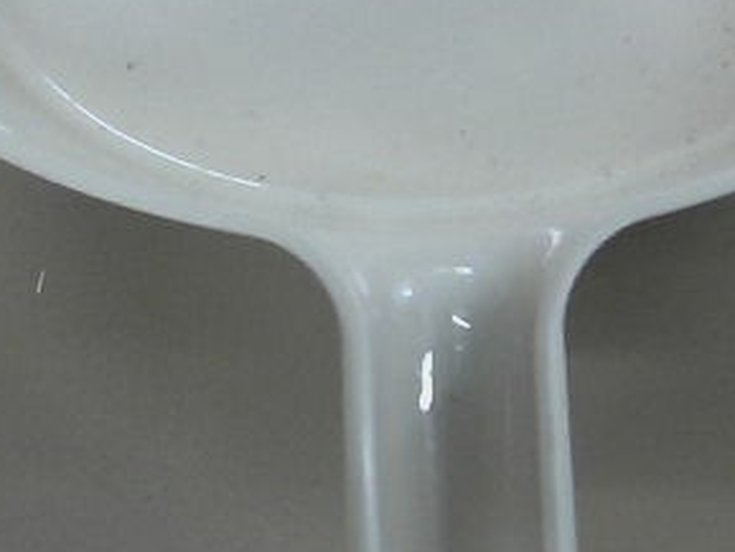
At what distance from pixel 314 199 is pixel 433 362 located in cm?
6.2

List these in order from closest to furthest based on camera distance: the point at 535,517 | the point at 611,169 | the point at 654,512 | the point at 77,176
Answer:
the point at 535,517 < the point at 77,176 < the point at 611,169 < the point at 654,512

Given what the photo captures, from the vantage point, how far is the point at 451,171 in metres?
0.210

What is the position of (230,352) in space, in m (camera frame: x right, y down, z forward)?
(-0.027, 0.015, 0.236)

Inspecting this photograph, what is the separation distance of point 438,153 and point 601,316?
0.049 metres

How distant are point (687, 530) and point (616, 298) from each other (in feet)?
0.157

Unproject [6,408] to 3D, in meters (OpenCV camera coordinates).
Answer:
(-0.073, 0.027, 0.238)

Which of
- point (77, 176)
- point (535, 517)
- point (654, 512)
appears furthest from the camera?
point (654, 512)

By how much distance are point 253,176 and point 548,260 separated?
0.072m

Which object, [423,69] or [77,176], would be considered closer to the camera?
[77,176]

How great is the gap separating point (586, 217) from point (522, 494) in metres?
0.038

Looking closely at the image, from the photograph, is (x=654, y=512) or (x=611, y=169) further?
(x=654, y=512)

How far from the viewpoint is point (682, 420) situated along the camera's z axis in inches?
9.09

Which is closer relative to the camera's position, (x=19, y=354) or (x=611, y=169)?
(x=611, y=169)

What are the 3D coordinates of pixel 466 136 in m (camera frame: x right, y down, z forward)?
(0.018, -0.025, 0.213)

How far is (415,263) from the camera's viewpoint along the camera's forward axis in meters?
0.159

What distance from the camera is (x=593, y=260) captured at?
23.3cm

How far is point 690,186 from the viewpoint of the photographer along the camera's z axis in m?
0.161

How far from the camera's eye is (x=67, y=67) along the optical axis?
218 millimetres

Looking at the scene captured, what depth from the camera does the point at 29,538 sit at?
23.7cm

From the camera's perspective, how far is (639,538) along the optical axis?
0.230 m

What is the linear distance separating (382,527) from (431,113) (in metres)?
0.088

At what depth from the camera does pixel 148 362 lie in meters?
0.237
